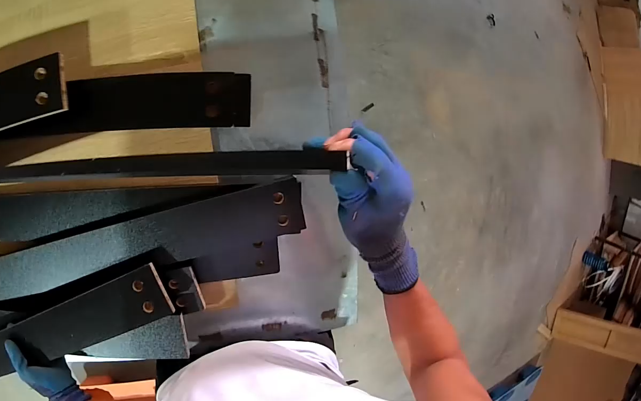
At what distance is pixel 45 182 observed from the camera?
0.361m

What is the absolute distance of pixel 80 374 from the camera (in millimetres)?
1135

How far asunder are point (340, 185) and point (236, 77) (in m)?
0.232

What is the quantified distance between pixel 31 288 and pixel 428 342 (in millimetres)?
573

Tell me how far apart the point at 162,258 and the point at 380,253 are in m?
0.284

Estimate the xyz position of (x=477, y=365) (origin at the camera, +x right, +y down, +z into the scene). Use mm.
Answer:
(1350, 1329, 2243)

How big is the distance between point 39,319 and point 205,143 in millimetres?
370

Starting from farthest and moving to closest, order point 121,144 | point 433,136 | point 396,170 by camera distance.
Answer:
1. point 433,136
2. point 121,144
3. point 396,170

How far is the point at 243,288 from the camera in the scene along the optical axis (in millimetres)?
519

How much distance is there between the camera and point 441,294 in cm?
179.4

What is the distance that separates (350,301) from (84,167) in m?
0.502

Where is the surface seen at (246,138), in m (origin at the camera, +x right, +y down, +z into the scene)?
(-0.107, -0.092, 0.468)

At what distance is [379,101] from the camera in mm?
1397

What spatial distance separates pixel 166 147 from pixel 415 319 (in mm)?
393

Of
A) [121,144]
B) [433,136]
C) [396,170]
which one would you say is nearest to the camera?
[396,170]

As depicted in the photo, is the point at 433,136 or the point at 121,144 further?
the point at 433,136

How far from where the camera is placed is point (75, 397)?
0.313 m

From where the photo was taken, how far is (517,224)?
2.039 metres

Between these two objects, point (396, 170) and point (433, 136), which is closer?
point (396, 170)

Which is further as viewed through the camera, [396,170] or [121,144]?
[121,144]

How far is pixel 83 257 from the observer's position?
1.209 ft

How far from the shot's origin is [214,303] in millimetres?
489

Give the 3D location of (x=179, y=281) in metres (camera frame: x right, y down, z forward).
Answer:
(-0.195, 0.115, 0.421)
